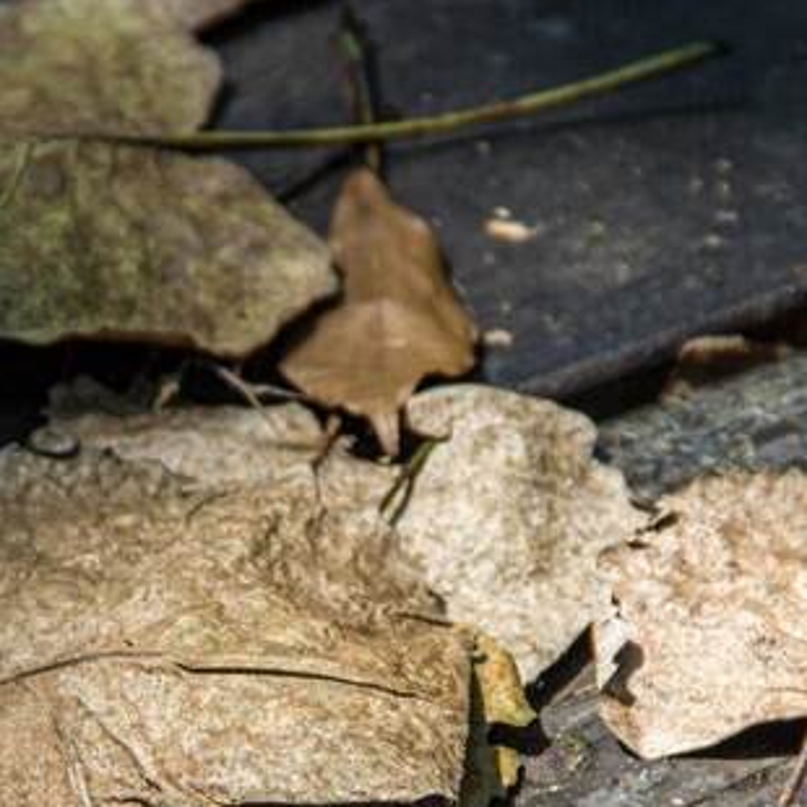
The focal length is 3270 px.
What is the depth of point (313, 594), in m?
0.387
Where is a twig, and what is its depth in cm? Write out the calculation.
Location: (436, 118)
Endpoints: (102, 139), (722, 50)
Span in the image = sqrt((722 - 102)^2 + (139 - 50)^2) = 626 px
Actual span: about 9.0 cm
Distance = focal length * actual span / span in the image = 3270 * 9.0 / 626 = 47.0 cm
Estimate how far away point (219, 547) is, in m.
0.393
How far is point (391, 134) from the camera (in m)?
0.464
